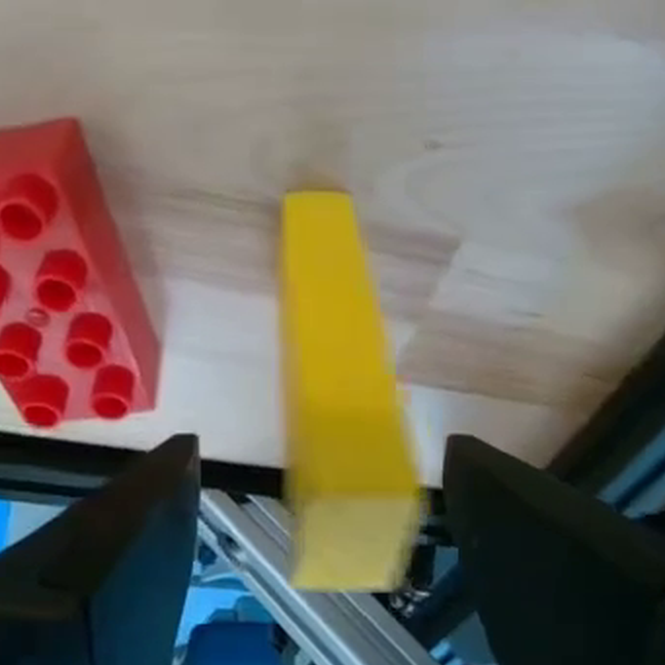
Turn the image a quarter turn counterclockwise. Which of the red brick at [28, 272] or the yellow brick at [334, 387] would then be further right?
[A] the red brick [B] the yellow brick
[B]
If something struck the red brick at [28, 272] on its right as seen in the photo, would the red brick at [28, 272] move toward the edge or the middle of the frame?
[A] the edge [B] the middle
[A]
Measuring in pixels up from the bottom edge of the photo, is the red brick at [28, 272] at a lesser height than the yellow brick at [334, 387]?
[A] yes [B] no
[B]
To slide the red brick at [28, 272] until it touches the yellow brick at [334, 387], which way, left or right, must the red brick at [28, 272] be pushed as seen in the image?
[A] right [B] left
[A]
